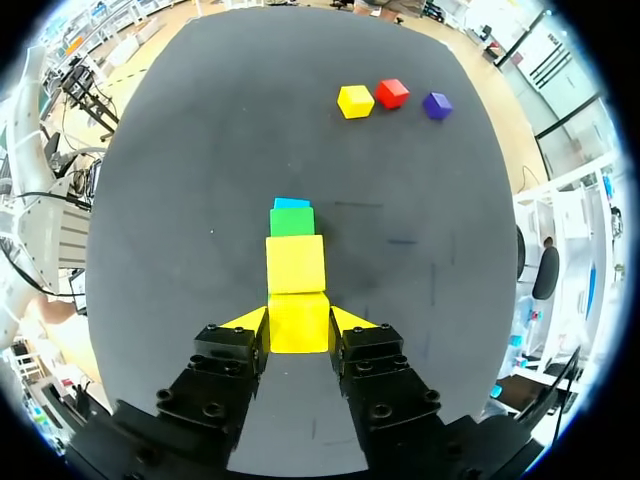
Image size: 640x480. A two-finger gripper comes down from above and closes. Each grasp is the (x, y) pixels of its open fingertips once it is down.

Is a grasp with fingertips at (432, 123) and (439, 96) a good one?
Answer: Yes

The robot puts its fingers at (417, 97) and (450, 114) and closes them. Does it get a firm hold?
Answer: Yes

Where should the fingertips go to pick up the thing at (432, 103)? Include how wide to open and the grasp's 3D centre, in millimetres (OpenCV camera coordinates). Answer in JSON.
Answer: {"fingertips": [[419, 93], [450, 122]], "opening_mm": 63, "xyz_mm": [190, -186, 231]}

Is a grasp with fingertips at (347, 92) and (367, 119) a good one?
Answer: Yes

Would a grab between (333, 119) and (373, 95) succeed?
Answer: Yes

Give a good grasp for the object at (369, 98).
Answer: [[340, 85], [368, 127]]

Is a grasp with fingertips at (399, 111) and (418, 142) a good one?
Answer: No

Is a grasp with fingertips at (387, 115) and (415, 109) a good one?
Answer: No

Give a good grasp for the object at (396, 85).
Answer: [[375, 79], [407, 116]]

